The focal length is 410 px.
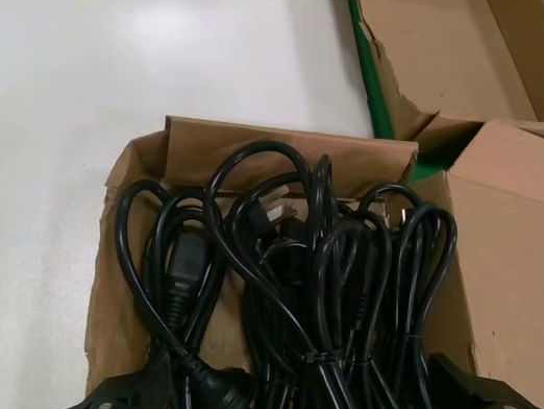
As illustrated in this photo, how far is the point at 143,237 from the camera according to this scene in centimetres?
25.8

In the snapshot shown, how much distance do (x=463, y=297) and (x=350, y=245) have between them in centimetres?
9.6

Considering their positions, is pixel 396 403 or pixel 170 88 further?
pixel 170 88

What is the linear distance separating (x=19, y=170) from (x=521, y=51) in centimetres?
47.9

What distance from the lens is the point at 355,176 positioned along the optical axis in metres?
0.301

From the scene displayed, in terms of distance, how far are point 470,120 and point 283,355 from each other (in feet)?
0.724

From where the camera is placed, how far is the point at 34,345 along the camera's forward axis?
237 millimetres

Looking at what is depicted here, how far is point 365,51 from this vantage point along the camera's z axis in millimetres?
366

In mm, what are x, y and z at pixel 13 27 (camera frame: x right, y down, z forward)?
(-201, -137, 311)

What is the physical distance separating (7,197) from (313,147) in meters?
0.203

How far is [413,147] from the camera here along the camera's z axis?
0.291m

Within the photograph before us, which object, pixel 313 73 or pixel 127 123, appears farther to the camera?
pixel 313 73

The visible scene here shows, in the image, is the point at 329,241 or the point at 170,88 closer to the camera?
the point at 329,241

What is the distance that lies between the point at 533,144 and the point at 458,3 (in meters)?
0.212

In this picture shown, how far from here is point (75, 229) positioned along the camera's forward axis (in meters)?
0.266

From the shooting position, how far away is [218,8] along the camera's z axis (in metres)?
0.365

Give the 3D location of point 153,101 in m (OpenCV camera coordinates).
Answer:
(-0.092, -0.080, 0.314)

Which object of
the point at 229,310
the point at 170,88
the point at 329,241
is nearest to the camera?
the point at 329,241

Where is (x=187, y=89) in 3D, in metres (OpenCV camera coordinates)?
(-0.068, -0.092, 0.326)

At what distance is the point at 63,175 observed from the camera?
0.277 m

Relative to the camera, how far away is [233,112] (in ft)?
1.077

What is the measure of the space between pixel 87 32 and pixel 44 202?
5.84 inches

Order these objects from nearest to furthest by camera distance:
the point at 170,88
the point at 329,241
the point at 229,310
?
the point at 329,241 < the point at 229,310 < the point at 170,88
